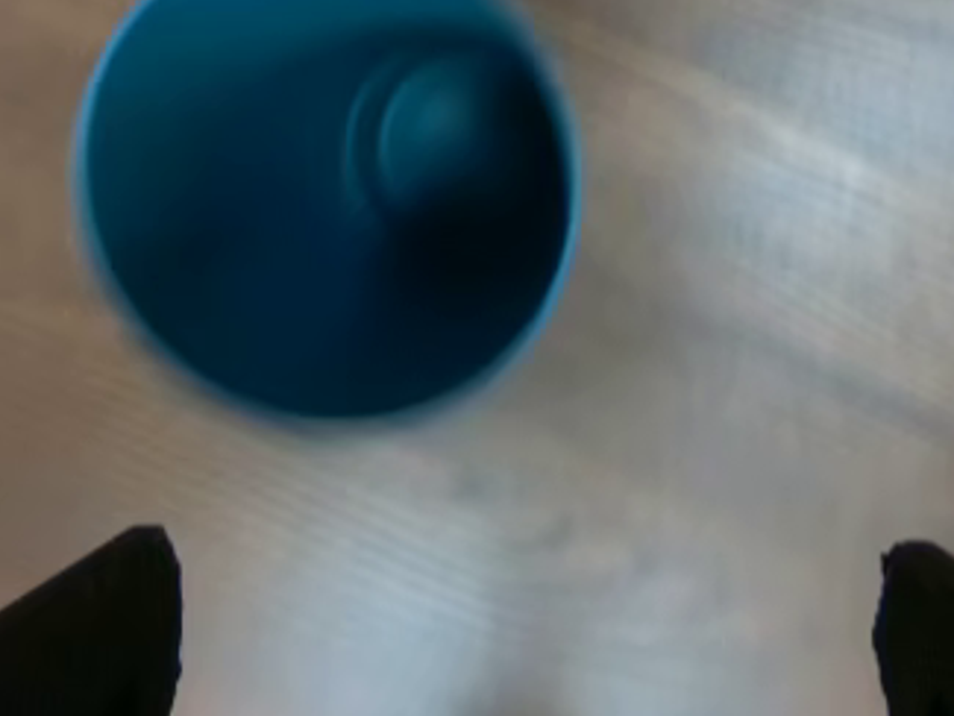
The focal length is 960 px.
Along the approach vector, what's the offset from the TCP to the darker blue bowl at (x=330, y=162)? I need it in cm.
20.6
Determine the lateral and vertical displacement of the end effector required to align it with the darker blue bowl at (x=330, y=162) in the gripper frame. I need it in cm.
6.4 to the left, 3.7 down
